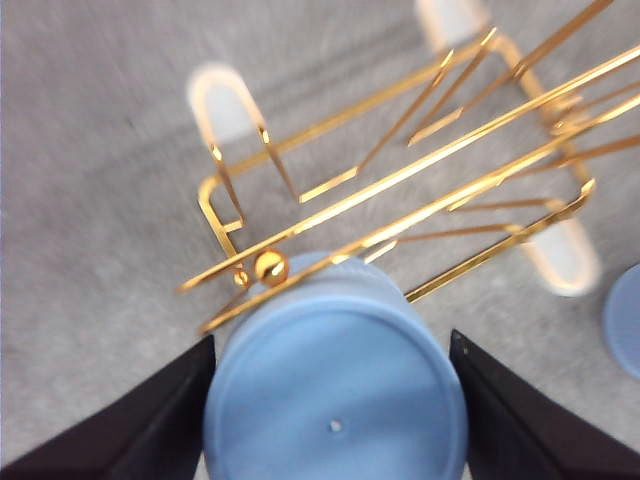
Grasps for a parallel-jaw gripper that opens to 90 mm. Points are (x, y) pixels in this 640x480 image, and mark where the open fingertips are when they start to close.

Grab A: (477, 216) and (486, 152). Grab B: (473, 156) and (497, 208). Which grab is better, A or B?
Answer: B

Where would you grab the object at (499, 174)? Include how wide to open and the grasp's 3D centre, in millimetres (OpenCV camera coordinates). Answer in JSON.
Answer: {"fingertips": [[446, 175], [465, 218]], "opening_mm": 30, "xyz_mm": [79, -27, 292]}

